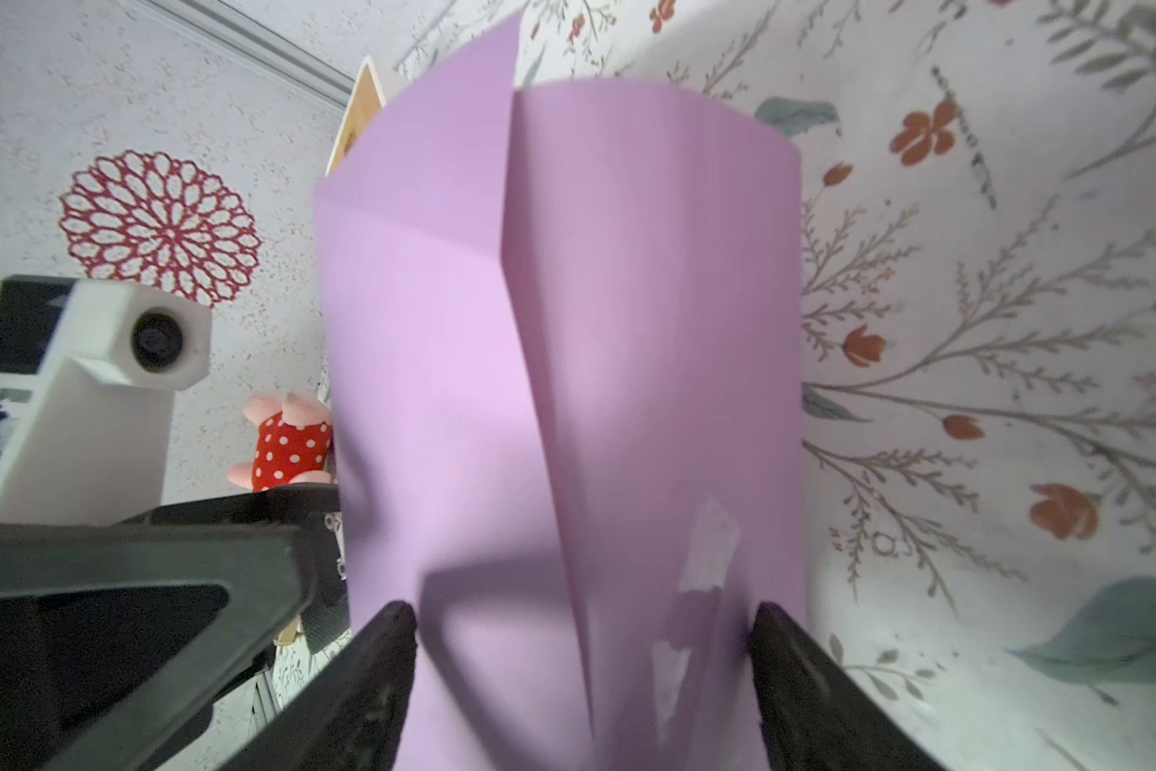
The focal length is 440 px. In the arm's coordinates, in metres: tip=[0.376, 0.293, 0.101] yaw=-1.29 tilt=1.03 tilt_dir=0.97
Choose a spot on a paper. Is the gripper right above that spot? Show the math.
Paper: pixel (558, 234)
Where the gripper would land: (584, 630)
Offset right in the picture ≈ 0.029 m (measured in the arm's xy plane; from this camera angle, the point appears left of the landing spot)
Offset up in the picture ≈ 0.064 m
Picture right, in the arm's axes = (cos(yaw), sin(yaw)) = (cos(-1.29), sin(-1.29)) = (0.277, -0.961)
Picture up, in the arm's axes = (-sin(yaw), cos(yaw)) = (0.961, 0.277)
Move = offset right * picture right + offset up * picture up = 0.029 * (0.277, -0.961) + 0.064 * (0.961, 0.277) = (0.070, -0.010) m
Goal = tip + move = (0.376, 0.293) + (0.070, -0.010) = (0.446, 0.283) m
Length of the move = sqrt(0.070^2 + (-0.010)^2) = 0.071 m
Lined up (within 0.02 m)? 0.071 >= 0.02, so no
